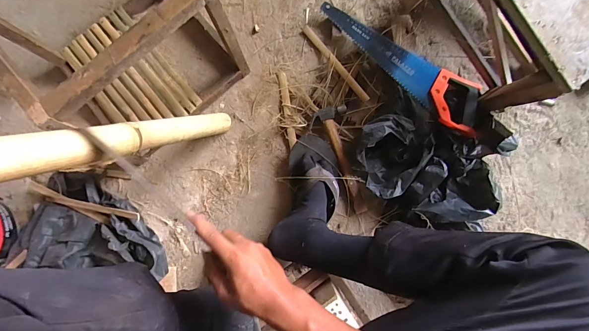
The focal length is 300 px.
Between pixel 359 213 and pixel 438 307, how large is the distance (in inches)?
11.22

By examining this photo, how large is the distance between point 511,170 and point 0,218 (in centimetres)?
109.7

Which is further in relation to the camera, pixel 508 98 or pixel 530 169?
pixel 530 169

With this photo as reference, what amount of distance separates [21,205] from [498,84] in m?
1.086

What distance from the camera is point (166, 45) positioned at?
0.720 m

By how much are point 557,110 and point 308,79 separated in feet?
1.932

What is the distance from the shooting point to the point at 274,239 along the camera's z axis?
0.596 m

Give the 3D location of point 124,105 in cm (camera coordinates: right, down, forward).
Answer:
(-37.3, -13.2, 67.8)

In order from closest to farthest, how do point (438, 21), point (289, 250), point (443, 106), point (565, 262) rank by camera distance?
point (565, 262)
point (289, 250)
point (443, 106)
point (438, 21)

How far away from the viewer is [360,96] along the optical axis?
69.2cm

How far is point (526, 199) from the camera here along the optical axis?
2.234ft

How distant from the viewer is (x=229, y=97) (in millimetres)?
700

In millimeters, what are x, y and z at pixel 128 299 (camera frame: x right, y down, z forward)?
(-207, 168, 386)

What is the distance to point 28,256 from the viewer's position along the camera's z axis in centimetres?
60.3

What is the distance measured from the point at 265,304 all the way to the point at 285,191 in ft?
1.134

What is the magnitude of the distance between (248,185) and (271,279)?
0.349 m

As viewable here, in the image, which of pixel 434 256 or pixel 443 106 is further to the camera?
pixel 443 106

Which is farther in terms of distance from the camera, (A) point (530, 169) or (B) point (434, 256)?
(A) point (530, 169)

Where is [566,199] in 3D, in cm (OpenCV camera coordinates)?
(61.7, 7.7, 67.6)

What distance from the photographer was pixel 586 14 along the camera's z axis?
1.589 ft

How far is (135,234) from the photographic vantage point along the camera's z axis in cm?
61.0

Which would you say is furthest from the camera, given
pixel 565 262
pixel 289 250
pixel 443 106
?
pixel 443 106

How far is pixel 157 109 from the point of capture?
67.0 centimetres
